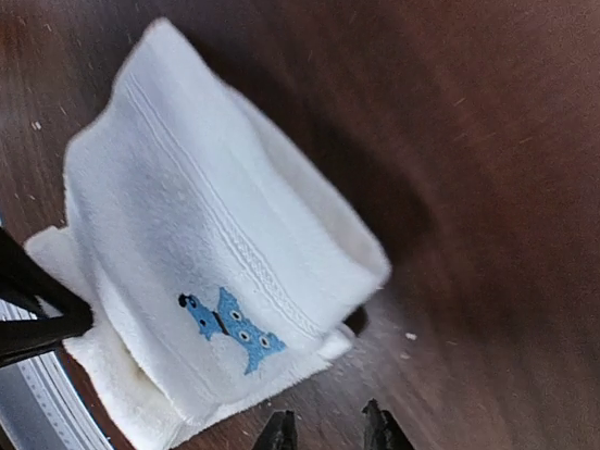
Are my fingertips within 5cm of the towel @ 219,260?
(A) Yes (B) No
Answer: B
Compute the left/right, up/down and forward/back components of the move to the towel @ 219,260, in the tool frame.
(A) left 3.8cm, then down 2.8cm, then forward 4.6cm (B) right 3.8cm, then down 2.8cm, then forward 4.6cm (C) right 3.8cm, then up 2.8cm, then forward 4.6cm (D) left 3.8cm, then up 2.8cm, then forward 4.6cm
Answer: D
